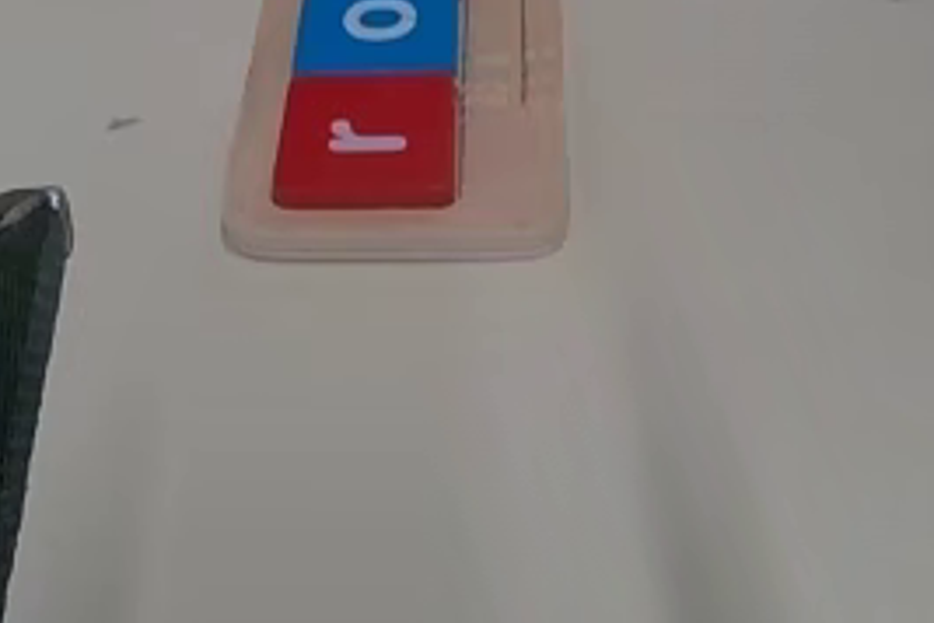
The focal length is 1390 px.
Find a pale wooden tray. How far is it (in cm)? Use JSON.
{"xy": [512, 211], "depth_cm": 22.6}
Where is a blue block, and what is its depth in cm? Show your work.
Pixel: (365, 26)
Endpoints: (301, 25), (458, 22)
Apparent size = sqrt((458 - 301)**2 + (25 - 22)**2) = 157 px
Physical size ~ 3.0 cm
Distance = focal length * physical size / apparent size = 1390 * 3.0 / 157 = 26.6 cm
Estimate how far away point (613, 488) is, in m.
0.190
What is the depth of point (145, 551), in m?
0.187
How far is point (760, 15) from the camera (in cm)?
26.4
